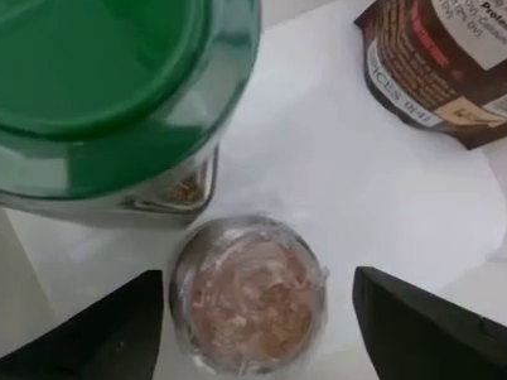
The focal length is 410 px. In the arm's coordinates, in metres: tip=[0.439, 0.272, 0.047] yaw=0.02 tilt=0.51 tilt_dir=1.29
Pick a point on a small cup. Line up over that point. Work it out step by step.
Small cup: pixel (250, 293)
Where the gripper would land: (255, 281)
Offset right in the picture ≈ -0.005 m
Offset up in the picture ≈ -0.002 m
Picture right, in the arm's axes = (cos(yaw), sin(yaw)) = (cos(0.02), sin(0.02)) = (1.000, 0.020)
Picture up, in the arm's axes = (-sin(yaw), cos(yaw)) = (-0.020, 1.000)
Move = offset right × picture right + offset up × picture up = -0.005 × (1.000, 0.020) + (-0.002) × (-0.020, 1.000) = (-0.005, -0.002) m
Target = tip + move = (0.439, 0.272) + (-0.005, -0.002) = (0.434, 0.270) m
Distance to move = √((-0.005)² + (-0.002)²) = 0.005 m
Lined up already (within 0.02 m)? 0.005 < 0.02, so yes
